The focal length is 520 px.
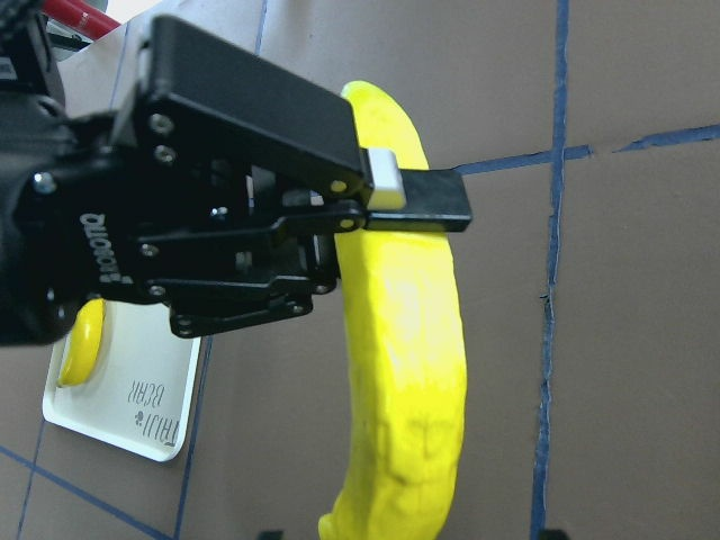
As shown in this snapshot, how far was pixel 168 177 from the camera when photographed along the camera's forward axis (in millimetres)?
157

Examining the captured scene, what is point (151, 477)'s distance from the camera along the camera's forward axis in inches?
24.79

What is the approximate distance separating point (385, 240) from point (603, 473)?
9.99 inches

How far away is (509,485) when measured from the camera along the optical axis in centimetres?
37.4

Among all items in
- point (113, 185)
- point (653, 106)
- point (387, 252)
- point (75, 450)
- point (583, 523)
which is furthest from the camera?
point (75, 450)

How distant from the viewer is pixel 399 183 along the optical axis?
184 mm

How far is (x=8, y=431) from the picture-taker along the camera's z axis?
909 millimetres

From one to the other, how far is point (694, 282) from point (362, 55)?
394 mm

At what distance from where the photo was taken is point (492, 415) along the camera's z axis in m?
0.392

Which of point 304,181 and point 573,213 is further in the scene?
point 573,213

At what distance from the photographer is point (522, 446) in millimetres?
374

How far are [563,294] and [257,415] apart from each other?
13.12 inches

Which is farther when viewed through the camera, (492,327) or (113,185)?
(492,327)

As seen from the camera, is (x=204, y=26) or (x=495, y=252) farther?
(x=204, y=26)

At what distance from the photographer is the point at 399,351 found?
183mm

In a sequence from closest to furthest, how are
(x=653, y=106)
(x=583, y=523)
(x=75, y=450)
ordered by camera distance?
(x=583, y=523)
(x=653, y=106)
(x=75, y=450)

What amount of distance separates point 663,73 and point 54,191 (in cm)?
39.1

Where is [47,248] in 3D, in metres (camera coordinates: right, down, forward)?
(-0.100, -0.006, 0.166)

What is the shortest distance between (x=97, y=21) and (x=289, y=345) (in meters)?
0.971

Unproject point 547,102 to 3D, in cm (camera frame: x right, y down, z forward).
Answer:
(15.0, -13.3, 41.9)

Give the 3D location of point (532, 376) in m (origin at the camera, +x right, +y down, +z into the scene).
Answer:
(0.125, 0.079, 0.380)

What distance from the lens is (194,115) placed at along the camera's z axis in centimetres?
13.8

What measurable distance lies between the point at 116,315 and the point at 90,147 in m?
0.672
